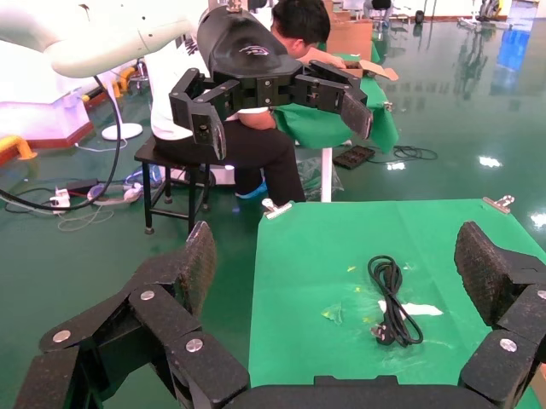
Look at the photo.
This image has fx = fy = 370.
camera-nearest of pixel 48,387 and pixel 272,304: Pixel 48,387.
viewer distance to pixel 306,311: 0.647 meters.
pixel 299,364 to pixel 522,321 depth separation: 0.481 meters.
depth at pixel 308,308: 0.654 meters.
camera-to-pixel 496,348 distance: 0.074 meters.
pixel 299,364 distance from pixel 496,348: 0.533 meters.
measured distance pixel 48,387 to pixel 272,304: 0.609 meters.
